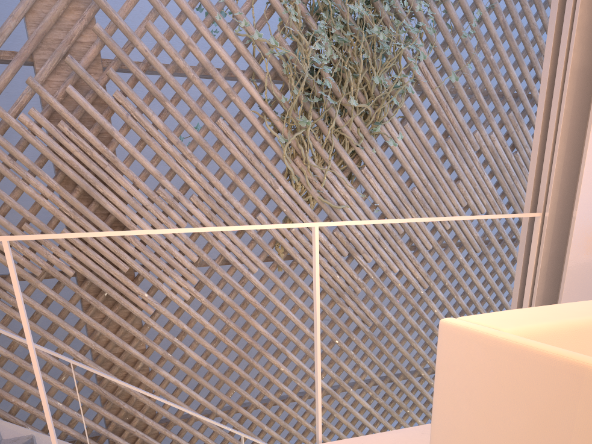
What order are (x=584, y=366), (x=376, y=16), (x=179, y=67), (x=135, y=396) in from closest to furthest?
(x=584, y=366) < (x=135, y=396) < (x=179, y=67) < (x=376, y=16)

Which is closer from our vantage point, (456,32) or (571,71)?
(571,71)

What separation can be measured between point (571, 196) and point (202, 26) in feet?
5.53

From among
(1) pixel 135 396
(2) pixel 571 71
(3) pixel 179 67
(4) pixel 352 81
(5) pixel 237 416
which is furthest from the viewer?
(5) pixel 237 416

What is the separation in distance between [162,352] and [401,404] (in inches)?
59.7

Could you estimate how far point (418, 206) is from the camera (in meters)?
2.93

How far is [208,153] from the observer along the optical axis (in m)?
2.44

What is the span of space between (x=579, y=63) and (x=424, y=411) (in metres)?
2.30

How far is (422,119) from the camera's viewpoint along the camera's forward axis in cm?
300

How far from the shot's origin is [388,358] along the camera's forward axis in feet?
9.52

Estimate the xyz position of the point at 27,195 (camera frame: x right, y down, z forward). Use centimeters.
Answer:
(-174, -15, 352)

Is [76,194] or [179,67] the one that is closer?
[76,194]

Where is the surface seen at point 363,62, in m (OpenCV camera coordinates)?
(0.32, -0.70, 2.83)

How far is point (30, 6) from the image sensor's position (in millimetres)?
2228

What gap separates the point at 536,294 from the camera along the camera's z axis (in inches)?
49.0

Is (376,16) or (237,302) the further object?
(237,302)

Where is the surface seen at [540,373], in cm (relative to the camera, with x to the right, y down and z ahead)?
(29, 17, 56)

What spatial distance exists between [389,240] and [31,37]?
1.77m

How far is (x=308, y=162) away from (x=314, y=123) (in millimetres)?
170

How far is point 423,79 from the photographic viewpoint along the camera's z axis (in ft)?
9.57

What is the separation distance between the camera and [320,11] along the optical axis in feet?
8.97

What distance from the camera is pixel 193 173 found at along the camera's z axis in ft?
7.87

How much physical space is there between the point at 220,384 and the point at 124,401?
485 mm
